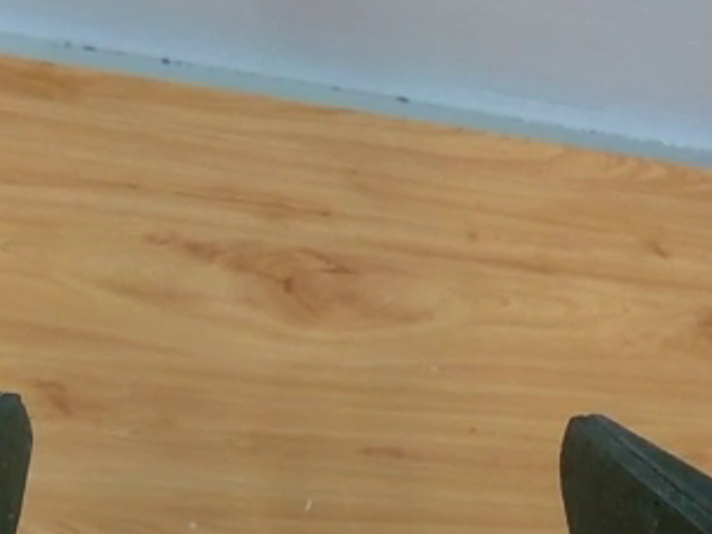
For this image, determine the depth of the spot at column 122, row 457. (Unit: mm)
512 millimeters
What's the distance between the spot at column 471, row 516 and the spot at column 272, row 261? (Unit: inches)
8 inches
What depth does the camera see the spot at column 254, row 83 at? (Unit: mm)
704 millimeters
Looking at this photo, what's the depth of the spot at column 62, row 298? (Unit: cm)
55 centimeters
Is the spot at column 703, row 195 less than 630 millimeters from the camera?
Nope
